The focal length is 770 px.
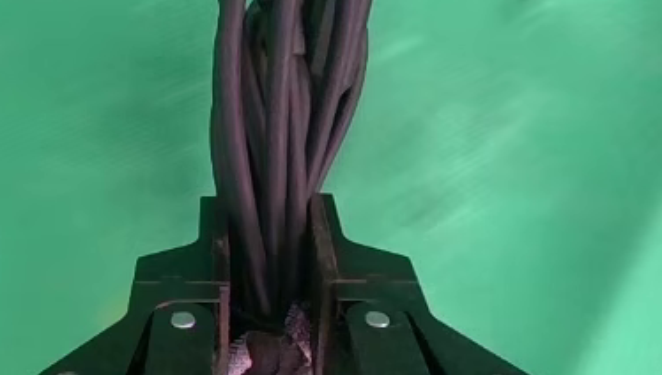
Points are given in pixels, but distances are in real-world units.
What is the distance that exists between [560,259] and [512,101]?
44mm

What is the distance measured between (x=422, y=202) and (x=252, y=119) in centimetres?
7.0

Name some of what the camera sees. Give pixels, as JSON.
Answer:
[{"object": "data cable", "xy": [284, 75]}]

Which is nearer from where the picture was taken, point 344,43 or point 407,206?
point 344,43

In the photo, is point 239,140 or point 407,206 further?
point 407,206

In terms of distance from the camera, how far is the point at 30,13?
0.601 ft

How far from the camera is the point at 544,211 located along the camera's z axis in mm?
211

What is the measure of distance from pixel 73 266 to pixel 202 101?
0.054m

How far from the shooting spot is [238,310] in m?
0.153

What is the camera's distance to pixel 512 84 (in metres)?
0.205

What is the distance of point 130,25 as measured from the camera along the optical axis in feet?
0.616

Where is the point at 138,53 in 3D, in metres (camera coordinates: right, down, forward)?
(-0.048, -0.033, 0.189)

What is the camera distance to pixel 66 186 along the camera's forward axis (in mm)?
190

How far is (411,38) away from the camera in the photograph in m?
0.199

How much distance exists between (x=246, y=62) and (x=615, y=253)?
0.394ft

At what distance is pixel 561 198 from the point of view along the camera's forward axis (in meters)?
0.211

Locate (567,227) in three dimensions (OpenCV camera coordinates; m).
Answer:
(0.061, 0.011, 0.212)
